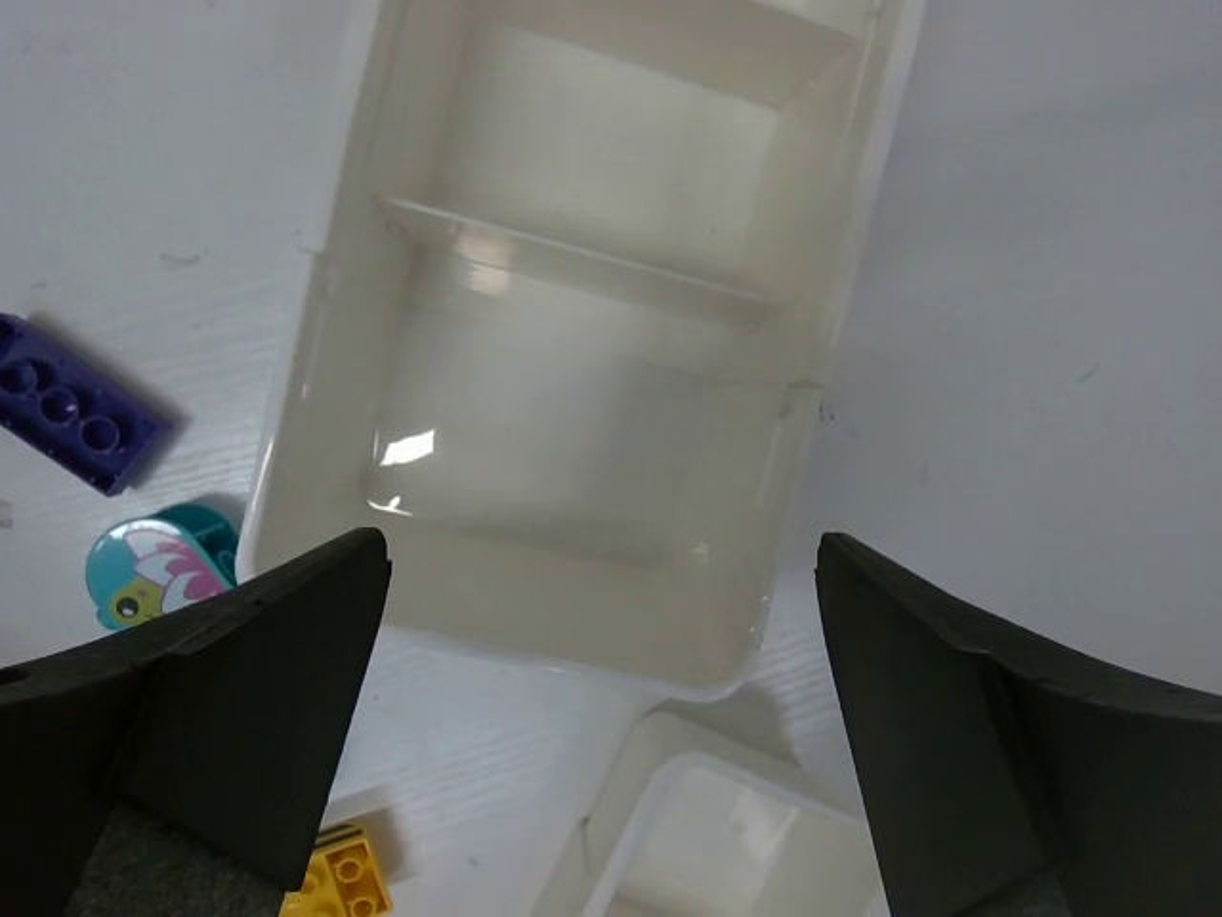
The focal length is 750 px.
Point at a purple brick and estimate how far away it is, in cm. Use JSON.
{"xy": [77, 404], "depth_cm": 25.7}
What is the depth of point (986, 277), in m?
0.313
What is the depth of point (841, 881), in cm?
28.5
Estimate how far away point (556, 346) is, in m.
0.288
